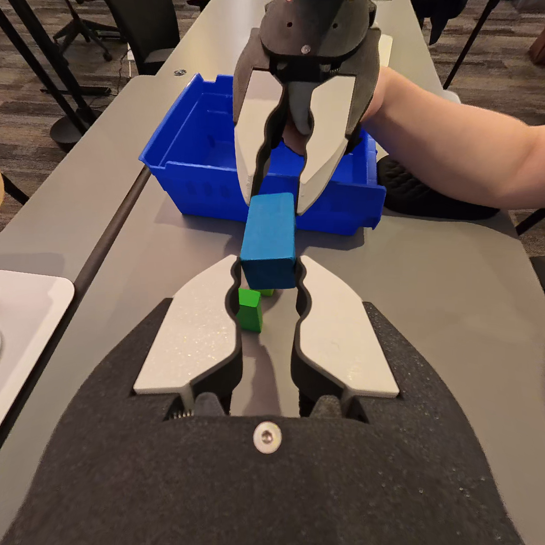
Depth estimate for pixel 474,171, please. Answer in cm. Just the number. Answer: 30.4
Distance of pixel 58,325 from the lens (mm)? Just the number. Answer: 283
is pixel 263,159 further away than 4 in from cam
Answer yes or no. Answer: yes
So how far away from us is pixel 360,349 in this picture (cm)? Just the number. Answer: 7.4
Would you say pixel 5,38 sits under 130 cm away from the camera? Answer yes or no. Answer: no
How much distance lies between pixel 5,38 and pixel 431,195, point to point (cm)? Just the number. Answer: 437.0
